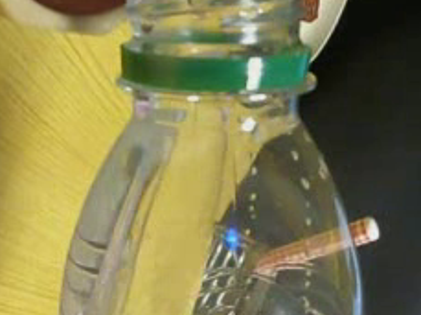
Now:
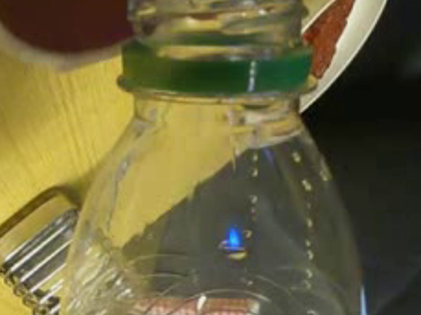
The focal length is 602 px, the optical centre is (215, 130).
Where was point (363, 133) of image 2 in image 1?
[395, 35]
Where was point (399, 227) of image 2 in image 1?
out of view
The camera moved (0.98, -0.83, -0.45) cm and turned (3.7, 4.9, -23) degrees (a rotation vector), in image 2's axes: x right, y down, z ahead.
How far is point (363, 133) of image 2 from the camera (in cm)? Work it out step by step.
Same point in image 1: (395, 35)
Lens distortion: too large to triangulate
Depth by eye: about 70.9 cm
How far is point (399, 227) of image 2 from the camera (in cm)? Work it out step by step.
Same point in image 1: out of view, so can't triangulate
Depth by eye: about 64.9 cm
